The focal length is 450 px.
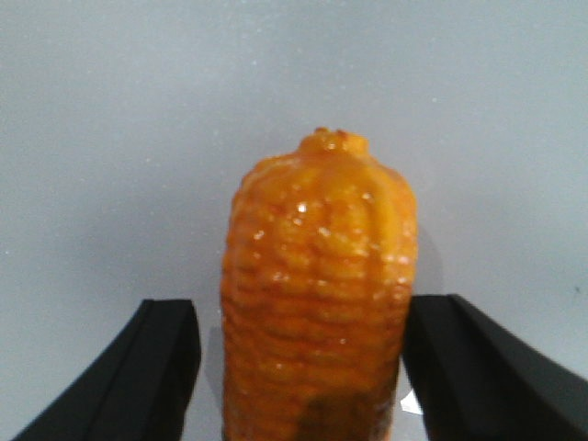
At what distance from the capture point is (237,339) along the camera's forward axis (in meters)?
0.095

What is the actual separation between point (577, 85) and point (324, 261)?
3.42 inches

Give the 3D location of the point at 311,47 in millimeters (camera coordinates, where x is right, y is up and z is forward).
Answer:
(6, 47, 130)

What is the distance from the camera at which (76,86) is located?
0.143 m

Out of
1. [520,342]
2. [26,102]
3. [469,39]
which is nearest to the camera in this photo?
[520,342]

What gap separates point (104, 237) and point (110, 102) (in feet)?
0.140

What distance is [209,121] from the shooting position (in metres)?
0.137

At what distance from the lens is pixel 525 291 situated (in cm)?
12.6

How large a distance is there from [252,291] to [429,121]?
0.234 ft

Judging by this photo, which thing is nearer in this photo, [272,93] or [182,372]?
[182,372]

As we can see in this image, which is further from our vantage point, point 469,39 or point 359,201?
point 469,39

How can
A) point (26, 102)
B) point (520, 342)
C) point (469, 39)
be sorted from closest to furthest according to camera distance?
point (520, 342)
point (469, 39)
point (26, 102)

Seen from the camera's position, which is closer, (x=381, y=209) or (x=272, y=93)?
(x=381, y=209)

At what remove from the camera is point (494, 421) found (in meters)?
0.076

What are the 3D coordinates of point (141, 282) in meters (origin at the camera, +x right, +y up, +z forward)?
(-0.048, -0.023, 0.145)

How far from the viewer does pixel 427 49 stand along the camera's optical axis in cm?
12.5

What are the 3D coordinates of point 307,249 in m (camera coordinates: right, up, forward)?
(0.003, -0.008, 0.088)

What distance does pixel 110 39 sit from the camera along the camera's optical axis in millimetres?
140

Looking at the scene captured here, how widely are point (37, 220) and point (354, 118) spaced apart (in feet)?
0.351

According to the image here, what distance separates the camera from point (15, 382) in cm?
15.6

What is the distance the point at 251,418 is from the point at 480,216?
0.080 meters

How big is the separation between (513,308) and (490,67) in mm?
66

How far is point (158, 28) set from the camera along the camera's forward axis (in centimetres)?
13.7
